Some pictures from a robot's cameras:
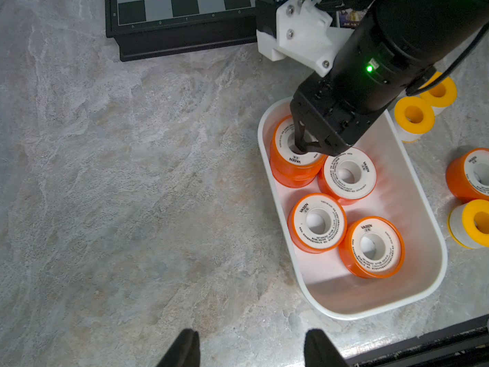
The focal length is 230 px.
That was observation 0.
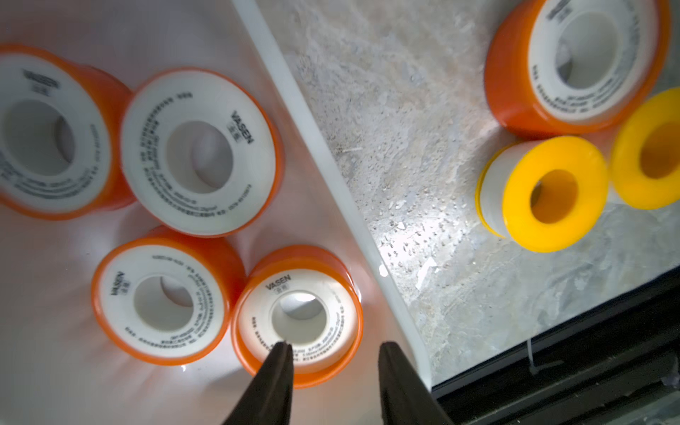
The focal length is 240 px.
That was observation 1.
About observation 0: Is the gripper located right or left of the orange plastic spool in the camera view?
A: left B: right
A

